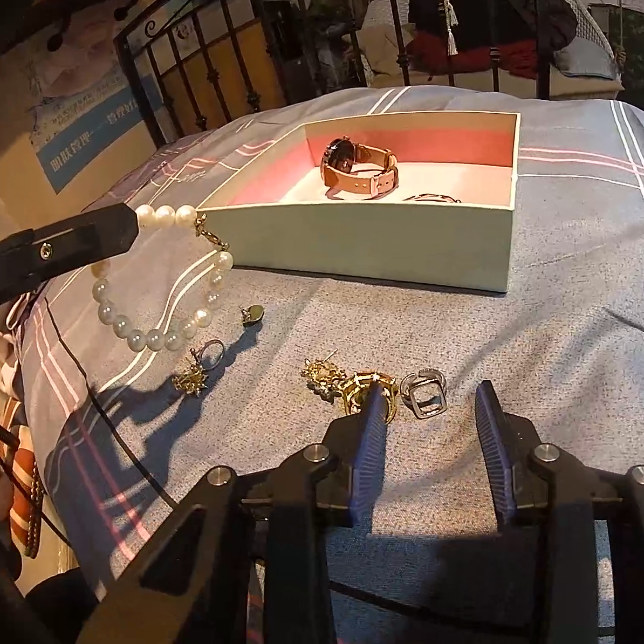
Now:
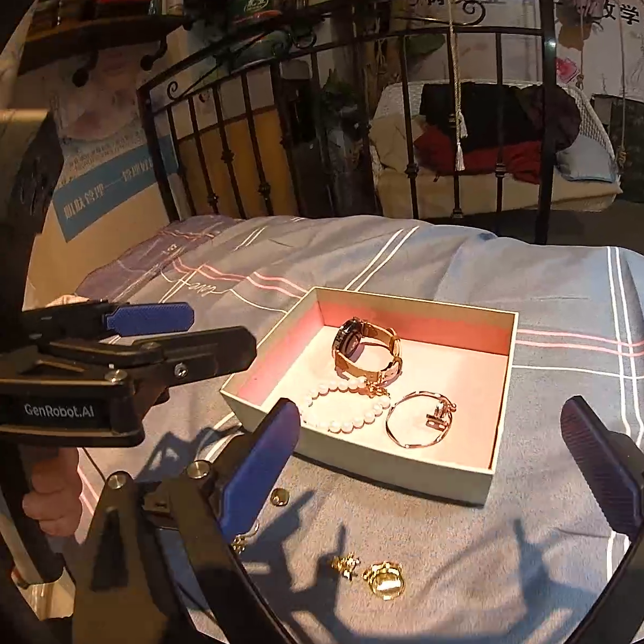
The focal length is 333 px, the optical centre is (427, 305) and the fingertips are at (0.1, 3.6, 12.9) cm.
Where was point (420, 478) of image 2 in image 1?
[421, 235]
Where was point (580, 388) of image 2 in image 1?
[598, 190]
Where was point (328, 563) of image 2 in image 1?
[303, 380]
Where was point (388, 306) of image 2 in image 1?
[379, 125]
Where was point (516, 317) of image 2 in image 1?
[518, 119]
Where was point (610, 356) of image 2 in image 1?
[626, 172]
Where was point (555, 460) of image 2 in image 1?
[584, 246]
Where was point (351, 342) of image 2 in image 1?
[342, 160]
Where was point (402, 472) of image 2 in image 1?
[398, 232]
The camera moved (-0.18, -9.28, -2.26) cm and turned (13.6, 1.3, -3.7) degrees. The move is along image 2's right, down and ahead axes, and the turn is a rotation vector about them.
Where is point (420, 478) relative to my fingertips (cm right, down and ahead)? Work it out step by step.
Same point in image 1: (421, 235)
Lens distortion: too large to triangulate
Estimated depth ≈ 17.7 cm
Right of the camera ≈ -0.4 cm
Down from the camera ≈ 10.2 cm
Offset = (right, down, depth) − fingertips = (-0.4, 10.2, 17.7) − (0.1, 3.6, 12.9) = (-0.5, 6.6, 4.8) cm
Between the fingers? no
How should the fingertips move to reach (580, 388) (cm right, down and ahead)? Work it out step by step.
Same point in image 1: (598, 190)
Lens distortion: too large to triangulate
Estimated depth ≈ 25.1 cm
Right of the camera ≈ 12.7 cm
Down from the camera ≈ 7.0 cm
Offset = (right, down, depth) − fingertips = (12.7, 7.0, 25.1) − (0.1, 3.6, 12.9) = (12.6, 3.4, 12.2) cm
Between the fingers? no
